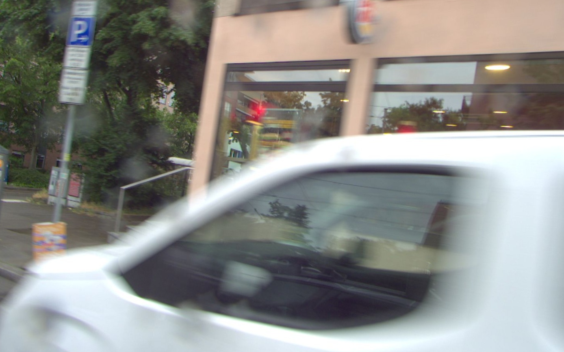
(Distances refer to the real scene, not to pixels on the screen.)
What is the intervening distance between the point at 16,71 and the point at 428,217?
28.0m

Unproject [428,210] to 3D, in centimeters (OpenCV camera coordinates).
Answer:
(41, 10, 113)

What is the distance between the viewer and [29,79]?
2528 cm

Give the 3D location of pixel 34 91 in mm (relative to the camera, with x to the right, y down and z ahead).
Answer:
(-15368, -5044, 24940)

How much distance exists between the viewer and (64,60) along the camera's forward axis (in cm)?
590

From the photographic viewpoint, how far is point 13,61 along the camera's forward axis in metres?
22.9

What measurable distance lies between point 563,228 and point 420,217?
0.40 meters

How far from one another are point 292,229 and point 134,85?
1238 centimetres

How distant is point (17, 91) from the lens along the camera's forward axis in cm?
2415

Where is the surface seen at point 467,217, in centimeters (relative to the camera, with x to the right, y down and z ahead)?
(50, 11, 108)

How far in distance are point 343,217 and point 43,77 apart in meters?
28.3

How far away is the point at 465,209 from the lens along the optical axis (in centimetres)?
104

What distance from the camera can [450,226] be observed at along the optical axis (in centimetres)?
108

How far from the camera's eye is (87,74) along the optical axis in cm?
587

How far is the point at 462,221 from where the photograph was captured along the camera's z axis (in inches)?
44.5

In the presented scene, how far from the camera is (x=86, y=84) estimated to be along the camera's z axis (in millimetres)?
5824
